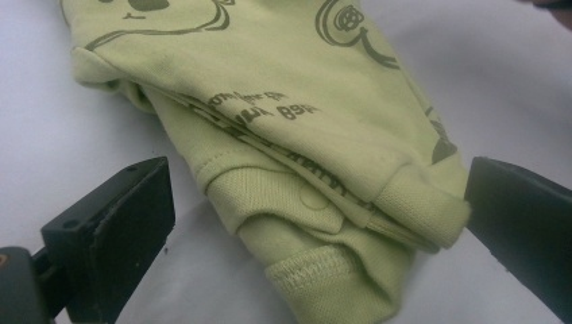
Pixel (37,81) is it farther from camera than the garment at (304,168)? Yes.
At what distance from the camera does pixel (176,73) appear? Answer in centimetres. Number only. 8.3
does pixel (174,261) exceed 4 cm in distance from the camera Yes.
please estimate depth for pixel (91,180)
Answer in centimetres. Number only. 10.4
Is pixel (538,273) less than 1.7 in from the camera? No.
